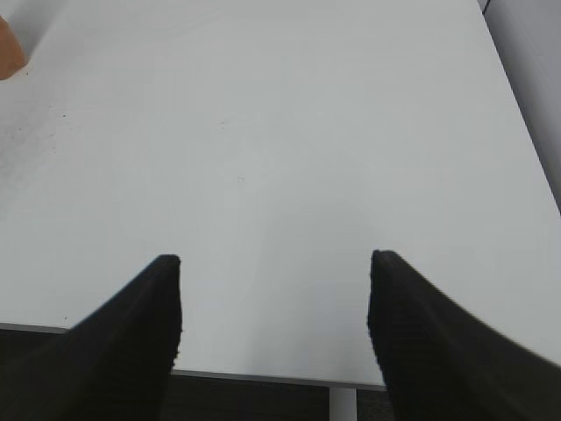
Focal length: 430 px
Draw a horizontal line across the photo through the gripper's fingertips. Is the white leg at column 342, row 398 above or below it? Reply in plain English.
In the photo, the white leg at column 342, row 398 is below the gripper's fingertips.

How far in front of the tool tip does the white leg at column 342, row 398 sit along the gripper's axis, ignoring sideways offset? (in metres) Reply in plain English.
The remaining forward travel before the fingers are even with the white leg at column 342, row 398 is 0.142m.

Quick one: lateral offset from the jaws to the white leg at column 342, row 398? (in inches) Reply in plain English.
The arm's lateral step to align the jaws with the white leg at column 342, row 398 is 2.1in right.

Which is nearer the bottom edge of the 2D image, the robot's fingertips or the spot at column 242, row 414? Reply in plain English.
The spot at column 242, row 414 is nearer the bottom of the 2D image than the robot's fingertips.

